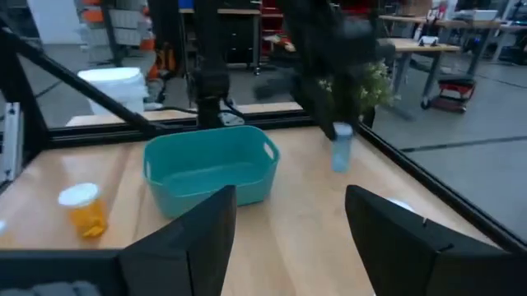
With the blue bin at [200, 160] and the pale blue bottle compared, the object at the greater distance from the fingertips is the blue bin.
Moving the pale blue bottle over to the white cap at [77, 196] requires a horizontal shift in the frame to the left.
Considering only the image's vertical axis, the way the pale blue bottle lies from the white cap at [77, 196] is up.
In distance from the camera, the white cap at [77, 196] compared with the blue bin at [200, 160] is closer.
